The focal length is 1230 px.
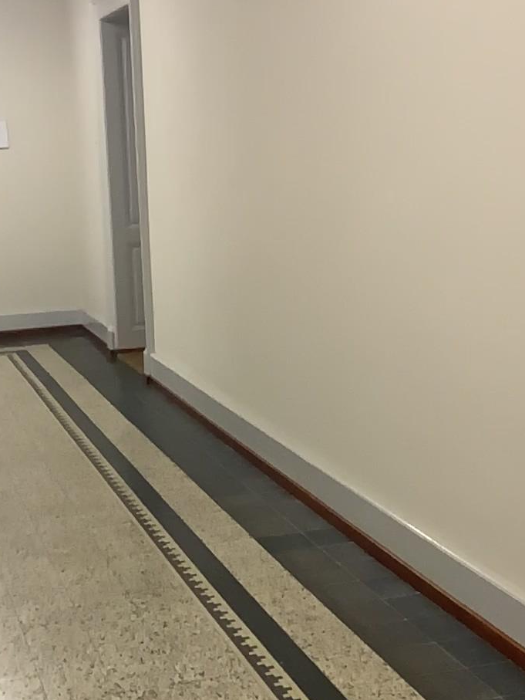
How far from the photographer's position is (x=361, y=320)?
15.3 feet

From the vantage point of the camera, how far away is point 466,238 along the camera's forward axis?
3.83m

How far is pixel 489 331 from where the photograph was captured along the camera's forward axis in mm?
3734

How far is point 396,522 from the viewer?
4428mm

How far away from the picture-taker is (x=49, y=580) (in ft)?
14.3

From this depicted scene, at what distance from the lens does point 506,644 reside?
12.1 ft

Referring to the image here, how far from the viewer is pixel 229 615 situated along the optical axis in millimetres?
3998

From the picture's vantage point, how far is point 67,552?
4.68 meters

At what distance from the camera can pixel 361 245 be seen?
4.61 meters
